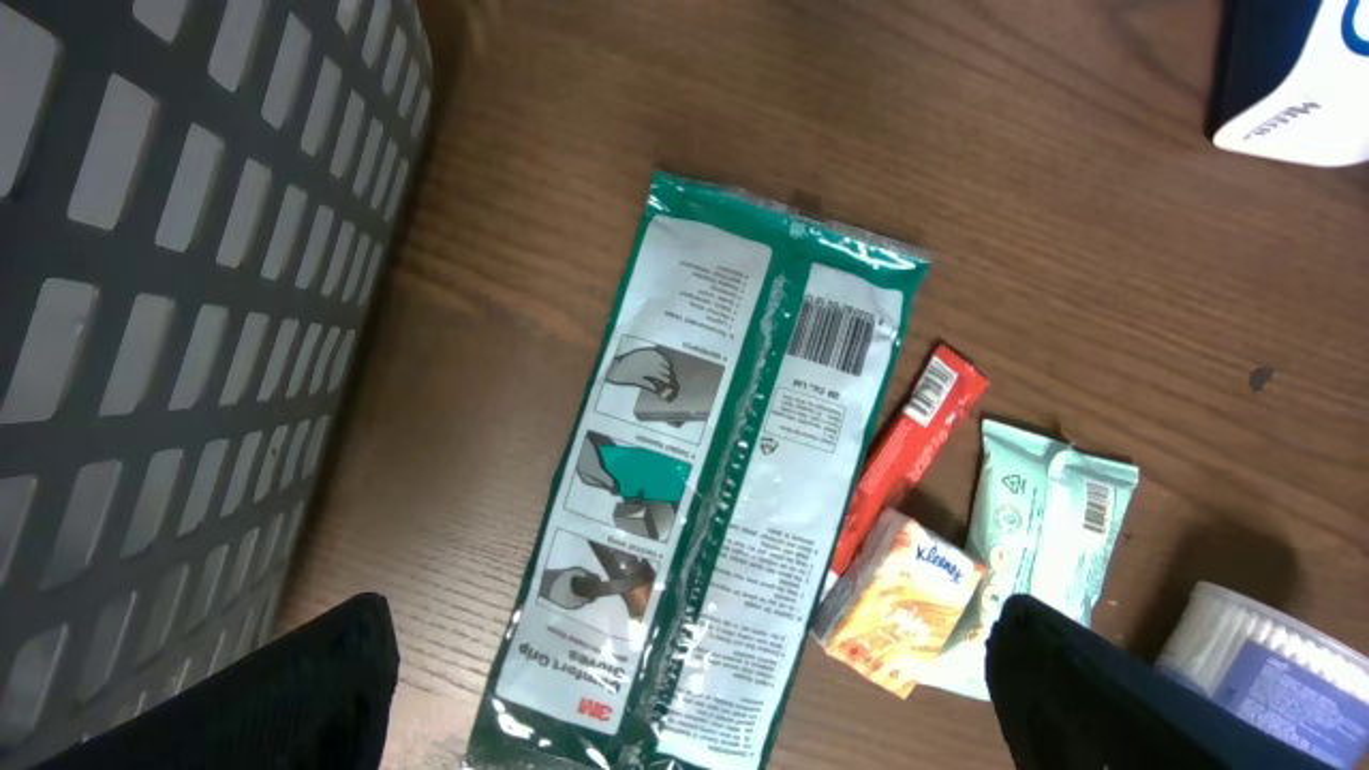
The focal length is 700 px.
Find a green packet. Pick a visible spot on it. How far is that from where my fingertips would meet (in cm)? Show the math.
Where the fingertips would meet: at (683, 631), depth ≈ 9.5 cm
Green packet: at (758, 324), depth ≈ 32.5 cm
Forward = object depth - fingertip depth = 32.5 - 9.5 = 23.0 cm
Right of the fingertips ≈ 3.3 cm
Down from the fingertips ≈ -6.2 cm
Distance = sqrt(forward^2 + right^2 + down^2) = sqrt(23.0^2 + 3.3^2 + (-6.2)^2) = 24.0 cm
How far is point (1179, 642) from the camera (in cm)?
34.0
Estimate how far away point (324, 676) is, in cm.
7.9
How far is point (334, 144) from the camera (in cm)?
20.6
